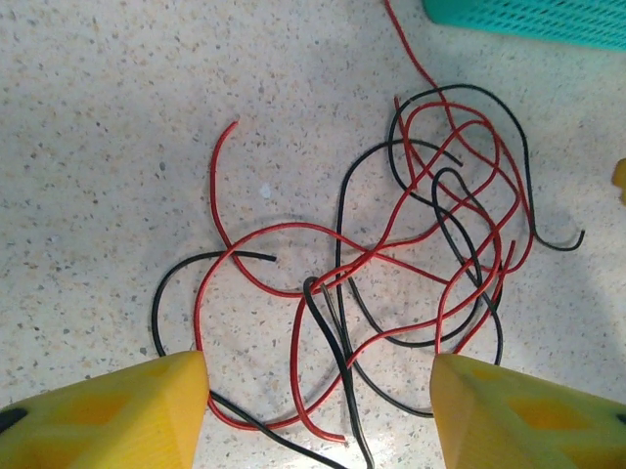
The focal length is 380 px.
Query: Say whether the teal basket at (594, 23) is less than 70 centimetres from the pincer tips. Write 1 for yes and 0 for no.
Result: 1
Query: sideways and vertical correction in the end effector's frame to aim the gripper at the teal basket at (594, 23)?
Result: right: 24.7 centimetres and up: 8.7 centimetres
